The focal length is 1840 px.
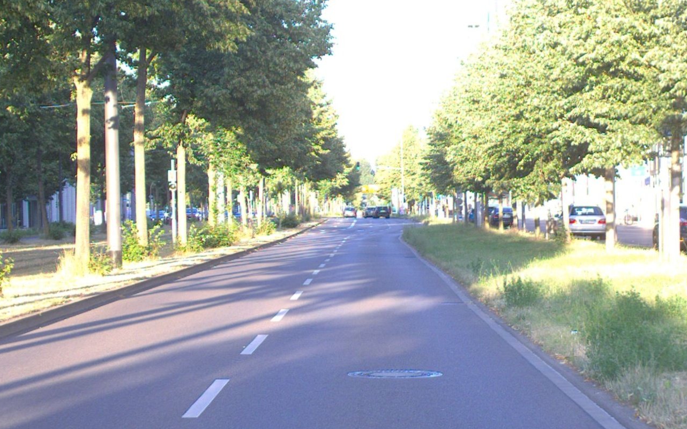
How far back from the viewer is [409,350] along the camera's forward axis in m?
20.1

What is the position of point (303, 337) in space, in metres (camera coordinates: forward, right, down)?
(22.24, -0.49, 1.48)

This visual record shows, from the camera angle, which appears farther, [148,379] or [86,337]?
[86,337]

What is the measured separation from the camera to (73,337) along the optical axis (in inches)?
872

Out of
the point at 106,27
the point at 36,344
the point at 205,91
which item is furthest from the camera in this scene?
the point at 205,91

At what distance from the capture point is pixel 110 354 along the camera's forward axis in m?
19.4

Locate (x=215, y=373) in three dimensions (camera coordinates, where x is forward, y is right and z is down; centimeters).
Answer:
(1726, -120, 148)

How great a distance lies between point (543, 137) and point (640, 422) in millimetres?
44773

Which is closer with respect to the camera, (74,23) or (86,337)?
(86,337)

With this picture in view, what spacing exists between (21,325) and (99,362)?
4183mm

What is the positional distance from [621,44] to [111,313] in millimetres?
13925

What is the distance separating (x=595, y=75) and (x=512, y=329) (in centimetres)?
1515

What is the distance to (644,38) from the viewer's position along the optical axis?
119 ft

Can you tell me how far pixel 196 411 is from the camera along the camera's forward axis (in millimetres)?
13962

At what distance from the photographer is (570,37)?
4573 cm

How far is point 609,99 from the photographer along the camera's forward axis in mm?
38140

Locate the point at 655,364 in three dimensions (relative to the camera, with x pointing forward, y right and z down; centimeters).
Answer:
(1468, 251, 120)

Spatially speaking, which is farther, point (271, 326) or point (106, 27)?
point (106, 27)

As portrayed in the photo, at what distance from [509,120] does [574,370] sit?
40.6 m

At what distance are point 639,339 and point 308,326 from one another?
7.44 m

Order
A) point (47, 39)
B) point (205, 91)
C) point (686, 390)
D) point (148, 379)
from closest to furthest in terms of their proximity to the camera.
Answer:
point (686, 390)
point (148, 379)
point (47, 39)
point (205, 91)

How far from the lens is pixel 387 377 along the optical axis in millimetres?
16640

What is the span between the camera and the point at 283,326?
24.4 m
